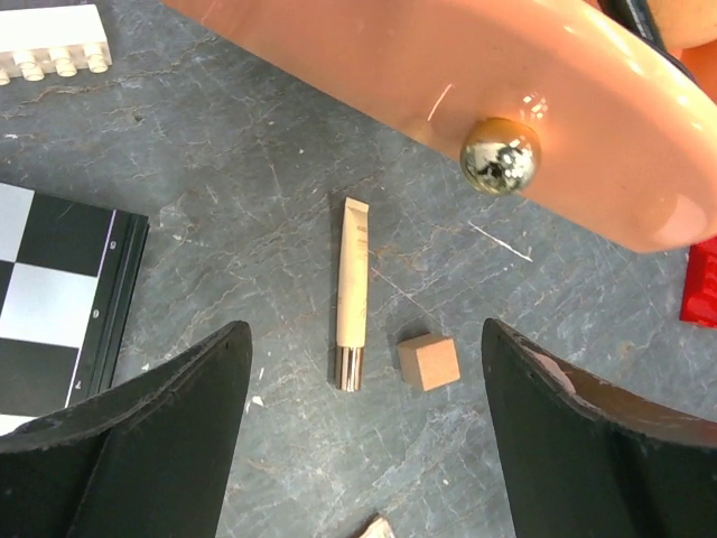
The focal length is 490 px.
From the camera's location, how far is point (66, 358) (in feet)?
0.78

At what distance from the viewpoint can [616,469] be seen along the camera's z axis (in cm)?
6.7

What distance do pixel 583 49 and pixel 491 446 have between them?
33.6 centimetres

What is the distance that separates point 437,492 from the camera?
35.7cm

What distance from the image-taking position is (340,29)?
0.12 metres

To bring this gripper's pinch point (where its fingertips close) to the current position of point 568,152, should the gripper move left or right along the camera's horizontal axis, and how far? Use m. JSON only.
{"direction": "right", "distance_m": 0.059}

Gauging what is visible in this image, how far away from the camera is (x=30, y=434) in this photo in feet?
0.23

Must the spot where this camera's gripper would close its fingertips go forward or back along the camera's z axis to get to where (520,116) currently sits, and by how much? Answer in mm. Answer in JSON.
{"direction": "back", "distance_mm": 20}

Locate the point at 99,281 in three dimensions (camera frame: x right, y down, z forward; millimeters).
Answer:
(-130, 6, 244)

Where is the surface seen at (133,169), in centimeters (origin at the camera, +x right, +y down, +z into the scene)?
(-13.1, -5.8, 28.5)

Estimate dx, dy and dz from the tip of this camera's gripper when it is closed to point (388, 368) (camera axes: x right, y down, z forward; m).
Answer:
(0.019, 0.052, 0.195)

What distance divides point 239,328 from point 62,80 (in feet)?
0.74

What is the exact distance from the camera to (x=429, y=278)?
14.10 inches

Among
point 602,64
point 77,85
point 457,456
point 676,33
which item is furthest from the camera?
point 457,456

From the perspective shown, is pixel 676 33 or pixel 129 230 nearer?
pixel 676 33

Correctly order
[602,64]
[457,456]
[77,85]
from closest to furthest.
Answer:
[602,64] < [77,85] < [457,456]

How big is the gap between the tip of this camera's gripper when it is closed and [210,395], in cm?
5.4

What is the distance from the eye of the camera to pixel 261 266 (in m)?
0.31

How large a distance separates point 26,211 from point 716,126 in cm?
27.3

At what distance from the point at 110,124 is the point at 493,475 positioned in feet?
1.19

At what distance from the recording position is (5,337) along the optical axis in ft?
0.75

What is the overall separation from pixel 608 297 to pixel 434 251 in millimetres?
185

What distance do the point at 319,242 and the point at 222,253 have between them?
0.06 metres

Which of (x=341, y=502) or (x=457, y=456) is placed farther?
(x=457, y=456)

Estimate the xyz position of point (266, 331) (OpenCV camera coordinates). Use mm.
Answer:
(-59, 40, 312)

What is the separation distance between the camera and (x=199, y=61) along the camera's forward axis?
0.30 meters

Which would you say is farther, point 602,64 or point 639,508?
point 602,64
